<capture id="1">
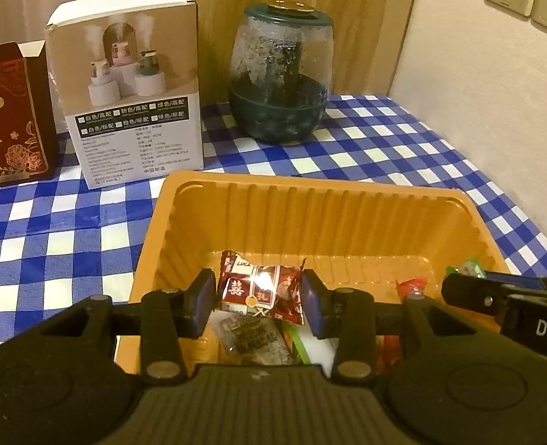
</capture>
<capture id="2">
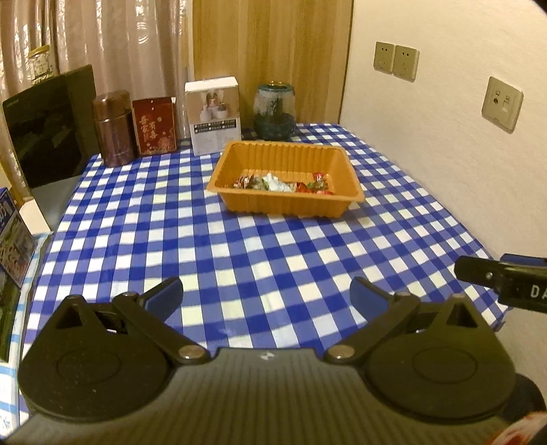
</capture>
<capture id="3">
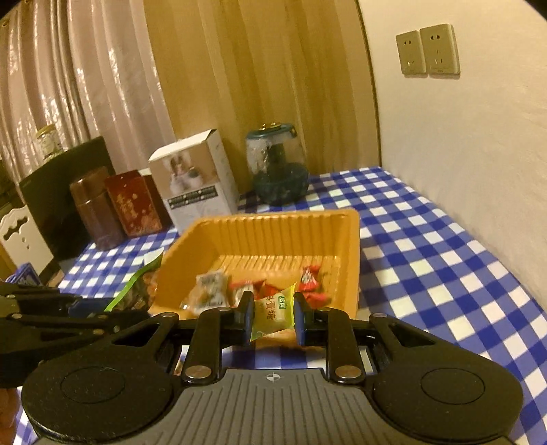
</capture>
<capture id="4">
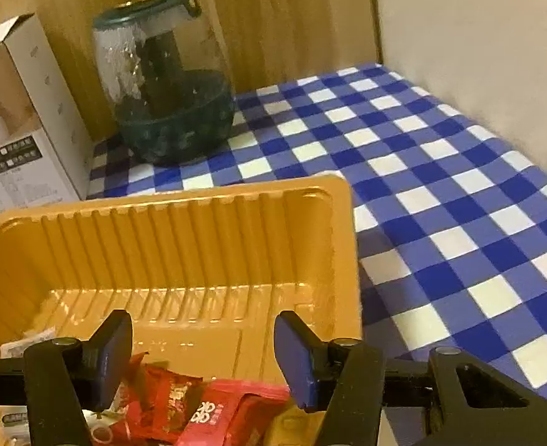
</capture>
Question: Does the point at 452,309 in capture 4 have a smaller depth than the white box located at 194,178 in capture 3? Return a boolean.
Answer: true

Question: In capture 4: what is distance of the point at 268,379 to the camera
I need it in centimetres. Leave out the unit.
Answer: 26.1

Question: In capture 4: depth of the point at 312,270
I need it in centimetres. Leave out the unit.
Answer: 30.4

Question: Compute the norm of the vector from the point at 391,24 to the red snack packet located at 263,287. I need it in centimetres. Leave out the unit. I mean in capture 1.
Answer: 53.0

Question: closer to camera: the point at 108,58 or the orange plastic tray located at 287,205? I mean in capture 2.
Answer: orange plastic tray located at 287,205

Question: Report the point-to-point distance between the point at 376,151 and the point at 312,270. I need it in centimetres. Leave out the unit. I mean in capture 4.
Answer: 17.2

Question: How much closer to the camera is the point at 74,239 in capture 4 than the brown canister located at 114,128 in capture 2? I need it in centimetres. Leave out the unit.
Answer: 22.4

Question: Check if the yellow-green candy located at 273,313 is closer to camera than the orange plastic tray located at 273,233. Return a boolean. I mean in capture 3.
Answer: true

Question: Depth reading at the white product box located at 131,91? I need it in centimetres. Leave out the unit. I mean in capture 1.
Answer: 25.6

